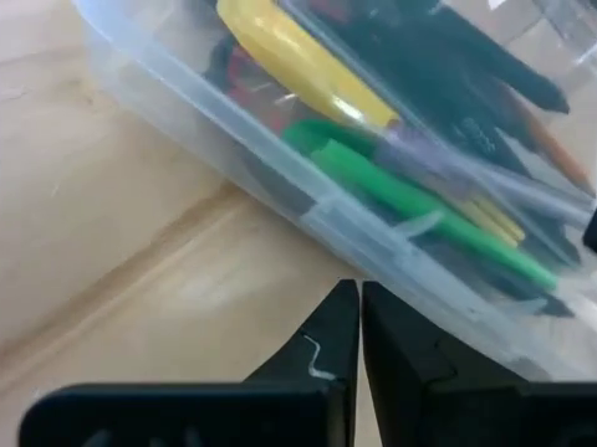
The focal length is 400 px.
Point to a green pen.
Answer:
(419, 205)

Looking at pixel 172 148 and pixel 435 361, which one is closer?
pixel 435 361

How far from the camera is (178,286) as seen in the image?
0.12 metres

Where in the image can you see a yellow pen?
(296, 56)

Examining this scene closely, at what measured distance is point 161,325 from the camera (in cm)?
11.4

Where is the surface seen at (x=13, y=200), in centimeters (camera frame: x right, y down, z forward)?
(-7.1, -0.6, 10.5)

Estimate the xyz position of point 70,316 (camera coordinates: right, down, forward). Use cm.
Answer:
(-5.8, 2.4, 10.6)

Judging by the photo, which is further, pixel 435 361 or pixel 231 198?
pixel 231 198

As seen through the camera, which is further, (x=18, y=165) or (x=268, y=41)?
(x=268, y=41)

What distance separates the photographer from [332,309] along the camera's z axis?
0.09m

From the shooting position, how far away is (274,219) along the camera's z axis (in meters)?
0.14

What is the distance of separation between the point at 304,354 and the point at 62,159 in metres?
0.09

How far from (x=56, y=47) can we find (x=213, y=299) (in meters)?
0.08

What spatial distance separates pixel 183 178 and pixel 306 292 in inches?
2.15

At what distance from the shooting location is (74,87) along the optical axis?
0.12 m

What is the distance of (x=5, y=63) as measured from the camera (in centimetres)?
10.9

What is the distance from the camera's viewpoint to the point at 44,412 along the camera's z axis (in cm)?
3.7

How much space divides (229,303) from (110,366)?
35 millimetres

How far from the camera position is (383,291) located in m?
0.10
